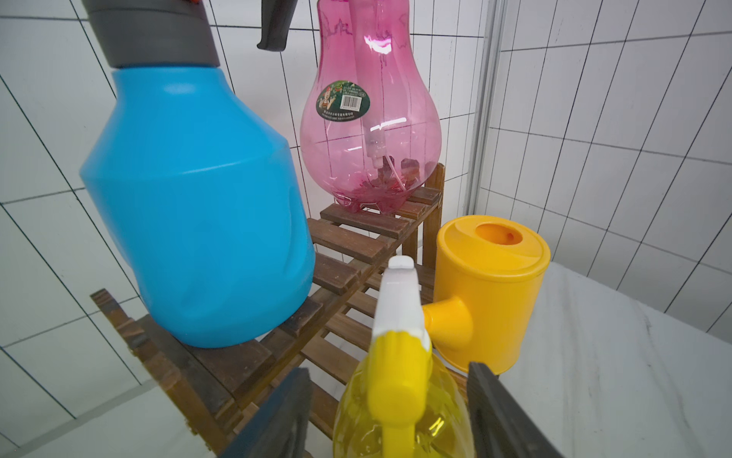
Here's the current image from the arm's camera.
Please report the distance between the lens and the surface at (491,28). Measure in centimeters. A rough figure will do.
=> 58
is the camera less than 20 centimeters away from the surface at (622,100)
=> no
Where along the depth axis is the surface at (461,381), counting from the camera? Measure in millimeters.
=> 234
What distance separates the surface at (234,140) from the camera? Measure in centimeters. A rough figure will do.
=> 11
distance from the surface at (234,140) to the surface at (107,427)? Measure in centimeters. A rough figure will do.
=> 48
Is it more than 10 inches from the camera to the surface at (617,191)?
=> yes
